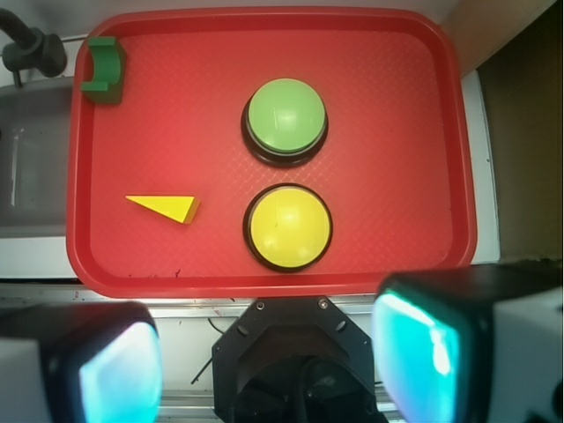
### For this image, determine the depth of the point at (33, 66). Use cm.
28.4

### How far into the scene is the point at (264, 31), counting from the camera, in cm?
31.4

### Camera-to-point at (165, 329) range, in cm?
28.6

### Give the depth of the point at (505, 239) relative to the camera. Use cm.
30.2

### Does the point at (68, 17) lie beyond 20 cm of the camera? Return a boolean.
True

